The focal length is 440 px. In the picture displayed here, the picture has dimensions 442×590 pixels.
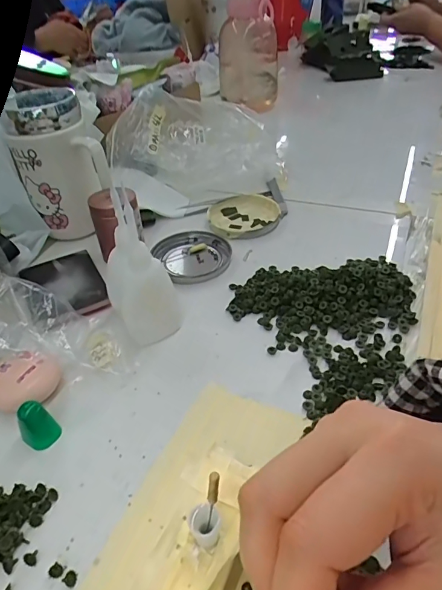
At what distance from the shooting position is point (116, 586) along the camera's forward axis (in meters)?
0.21

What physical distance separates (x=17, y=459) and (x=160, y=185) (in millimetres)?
358

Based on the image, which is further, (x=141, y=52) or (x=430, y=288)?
(x=141, y=52)

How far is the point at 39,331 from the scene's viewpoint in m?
0.32

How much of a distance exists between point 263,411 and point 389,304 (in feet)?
0.47

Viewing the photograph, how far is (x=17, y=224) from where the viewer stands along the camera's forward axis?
45.9cm

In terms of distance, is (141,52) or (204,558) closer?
(204,558)

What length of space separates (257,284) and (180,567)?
0.24 m

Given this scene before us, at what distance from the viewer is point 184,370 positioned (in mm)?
322

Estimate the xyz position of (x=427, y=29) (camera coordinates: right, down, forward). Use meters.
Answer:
(0.525, -0.673, 1.105)

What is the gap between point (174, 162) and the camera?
20.69 inches

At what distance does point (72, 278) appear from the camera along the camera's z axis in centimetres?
41.0

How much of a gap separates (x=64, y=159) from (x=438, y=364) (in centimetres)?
37.7

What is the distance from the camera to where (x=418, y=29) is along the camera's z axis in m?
1.15

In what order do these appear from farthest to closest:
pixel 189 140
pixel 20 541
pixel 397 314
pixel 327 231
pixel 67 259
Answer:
pixel 189 140 → pixel 327 231 → pixel 67 259 → pixel 397 314 → pixel 20 541

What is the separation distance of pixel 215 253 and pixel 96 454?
23.1 cm

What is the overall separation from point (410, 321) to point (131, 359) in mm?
218

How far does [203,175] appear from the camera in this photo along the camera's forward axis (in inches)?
21.40

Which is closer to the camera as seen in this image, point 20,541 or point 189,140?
point 20,541

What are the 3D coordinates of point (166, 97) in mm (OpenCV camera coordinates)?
(-70, -251, 554)

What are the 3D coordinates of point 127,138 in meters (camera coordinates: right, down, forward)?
(-0.111, -0.186, 0.518)

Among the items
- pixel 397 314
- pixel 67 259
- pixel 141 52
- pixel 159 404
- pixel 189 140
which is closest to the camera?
pixel 159 404

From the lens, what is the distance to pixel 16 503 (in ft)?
0.80
